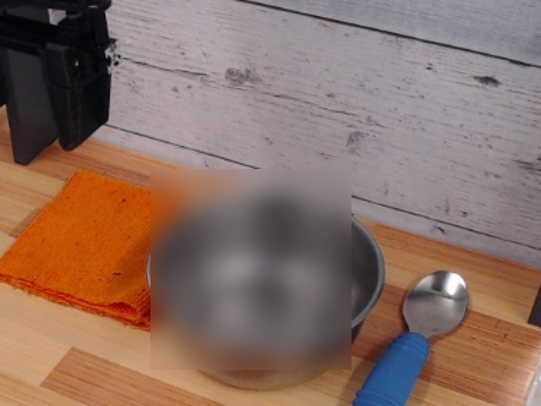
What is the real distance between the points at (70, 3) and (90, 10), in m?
0.008
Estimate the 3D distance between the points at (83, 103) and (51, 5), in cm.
4.7
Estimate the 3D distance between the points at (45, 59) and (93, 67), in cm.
1.9
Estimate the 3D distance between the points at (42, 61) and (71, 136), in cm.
3.4
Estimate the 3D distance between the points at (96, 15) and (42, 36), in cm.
2.9
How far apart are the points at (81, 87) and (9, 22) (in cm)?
4.5
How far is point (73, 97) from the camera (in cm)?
35.5
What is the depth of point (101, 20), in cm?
35.3
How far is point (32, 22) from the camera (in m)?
0.363
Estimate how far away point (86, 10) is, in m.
0.331
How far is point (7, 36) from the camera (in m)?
0.364
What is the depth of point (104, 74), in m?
0.369
